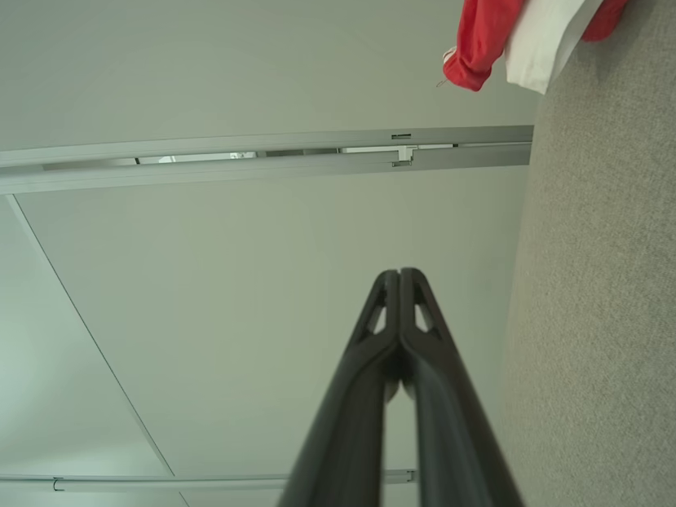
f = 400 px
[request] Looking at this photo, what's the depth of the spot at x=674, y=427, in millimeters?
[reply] About 151 millimeters.
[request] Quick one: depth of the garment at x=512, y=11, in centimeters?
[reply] I'd estimate 17.5 centimeters.
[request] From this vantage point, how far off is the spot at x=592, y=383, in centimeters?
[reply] Roughly 21.3 centimeters.
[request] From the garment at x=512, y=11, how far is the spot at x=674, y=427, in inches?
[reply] About 7.8 inches apart.
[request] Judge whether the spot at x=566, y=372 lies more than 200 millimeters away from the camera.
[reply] Yes.
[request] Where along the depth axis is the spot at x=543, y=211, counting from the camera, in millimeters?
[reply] It's roughly 261 millimeters from the lens.
